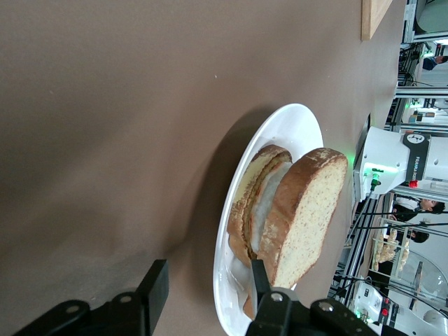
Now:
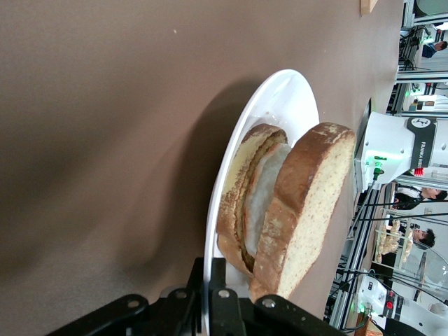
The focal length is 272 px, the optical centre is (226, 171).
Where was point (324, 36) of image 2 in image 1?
[328, 63]
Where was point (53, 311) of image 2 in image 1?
[126, 287]
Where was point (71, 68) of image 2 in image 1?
[149, 112]
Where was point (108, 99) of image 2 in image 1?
[169, 132]
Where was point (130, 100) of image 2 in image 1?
[182, 131]
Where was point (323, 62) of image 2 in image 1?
[326, 86]
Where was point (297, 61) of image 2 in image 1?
[304, 87]
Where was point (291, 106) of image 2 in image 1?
[299, 131]
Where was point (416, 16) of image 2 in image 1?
[416, 33]
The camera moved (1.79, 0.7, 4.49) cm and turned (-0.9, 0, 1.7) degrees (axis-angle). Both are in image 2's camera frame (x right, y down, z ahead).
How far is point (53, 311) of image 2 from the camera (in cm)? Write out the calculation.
Match in image 1: (126, 287)
Lens distortion: small
Without the rotation = (126, 287) rotated by (0.9, 0, -1.7) degrees = (130, 285)
Shift in x = 130 - 53 = 77 px
Pixels from centre = 130 - 226 = -96 px
Depth = (focal length × move right - pixels from centre × move ahead) / shift = (272 × 1.79 - (-96) × 4.49) / 77 = (486.88 - (-431.04)) / 77 = 917.92 / 77 = 11.9 cm
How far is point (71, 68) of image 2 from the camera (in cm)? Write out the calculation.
Match in image 1: (149, 112)
Lens distortion: small
Without the rotation = (149, 112) rotated by (0.9, 0, -1.7) degrees = (147, 110)
Shift in x = 147 - 71 = 76 px
Pixels from centre = 147 - 226 = -79 px
Depth = (focal length × move right - pixels from centre × move ahead) / shift = (272 × 1.79 - (-79) × 4.49) / 76 = (486.88 - (-354.71)) / 76 = 841.59 / 76 = 11.1 cm
